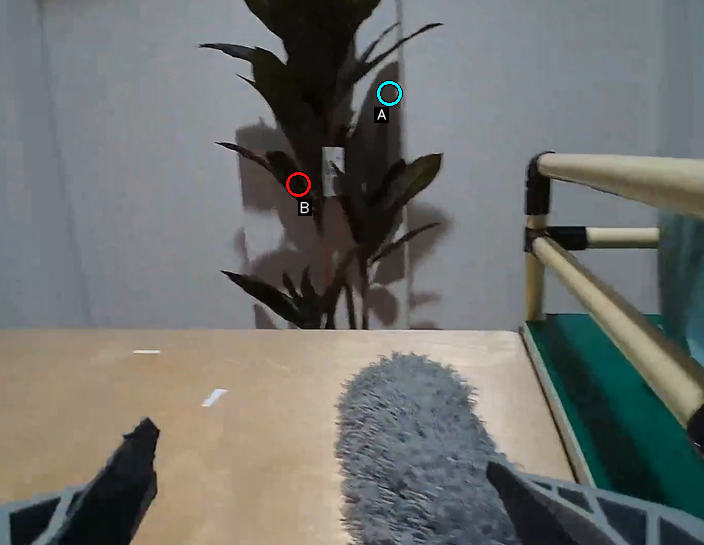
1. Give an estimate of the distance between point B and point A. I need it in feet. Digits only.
1.2
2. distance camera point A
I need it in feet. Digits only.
4.8
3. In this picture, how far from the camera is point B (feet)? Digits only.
4.6
